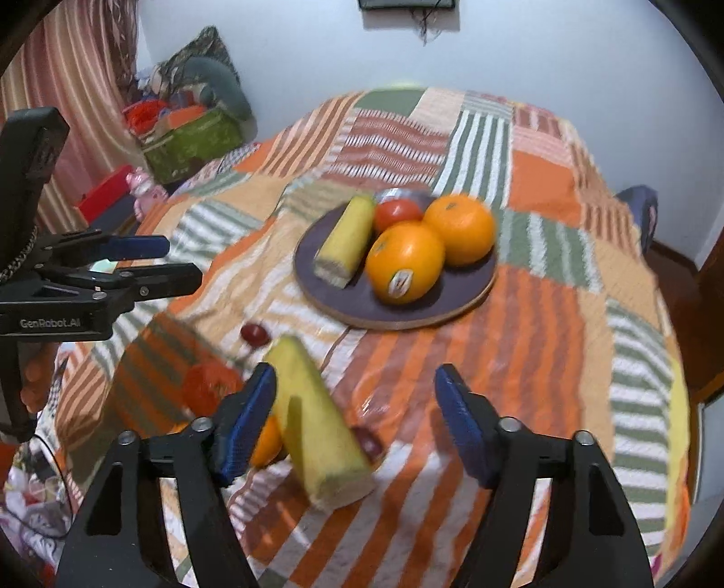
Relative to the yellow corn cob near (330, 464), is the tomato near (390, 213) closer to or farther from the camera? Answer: Farther.
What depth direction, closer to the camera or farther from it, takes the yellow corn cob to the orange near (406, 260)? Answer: Farther.
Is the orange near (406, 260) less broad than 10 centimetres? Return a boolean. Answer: True
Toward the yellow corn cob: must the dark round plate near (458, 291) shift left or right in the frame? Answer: Left.
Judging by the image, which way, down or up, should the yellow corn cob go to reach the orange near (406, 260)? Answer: Up.
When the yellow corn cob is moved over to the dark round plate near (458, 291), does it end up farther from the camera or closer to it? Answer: Farther.
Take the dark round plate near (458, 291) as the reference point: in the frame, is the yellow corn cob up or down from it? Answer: Down.
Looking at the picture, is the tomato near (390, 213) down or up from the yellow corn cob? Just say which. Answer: Up.
